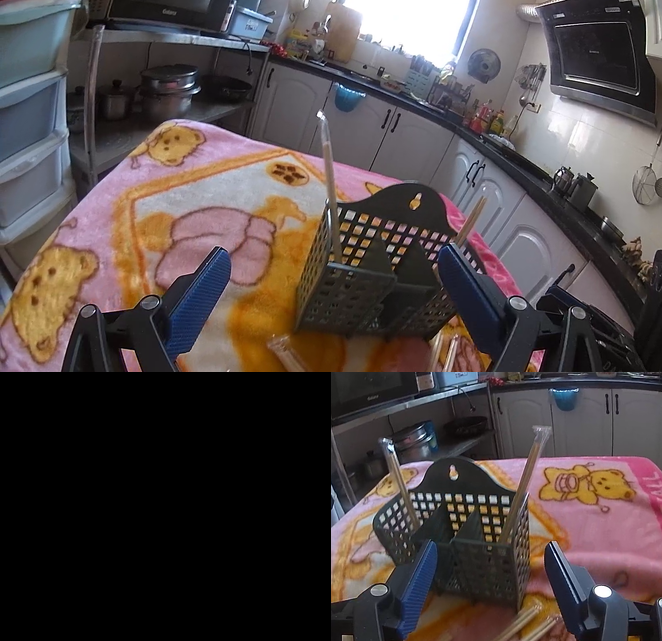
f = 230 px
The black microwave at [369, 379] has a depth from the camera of 0.695 m.
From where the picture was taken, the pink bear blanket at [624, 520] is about 0.353 m away.
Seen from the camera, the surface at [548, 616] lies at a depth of 0.239 m.
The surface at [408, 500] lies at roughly 0.294 m from the camera.
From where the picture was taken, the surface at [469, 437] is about 1.480 m away.
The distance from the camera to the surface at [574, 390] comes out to 1.164 m.
